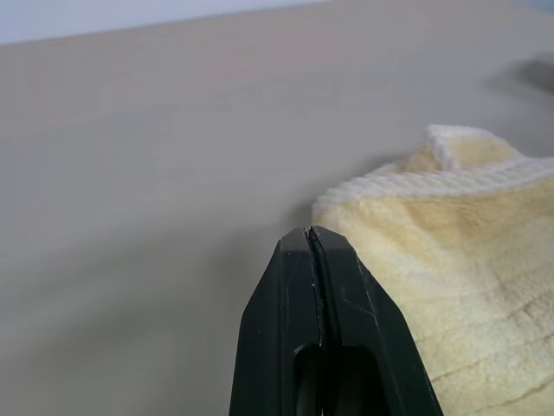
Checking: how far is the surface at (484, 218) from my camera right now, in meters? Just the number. 0.151
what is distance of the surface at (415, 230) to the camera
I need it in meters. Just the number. 0.144
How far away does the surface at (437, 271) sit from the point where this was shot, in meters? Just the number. 0.138
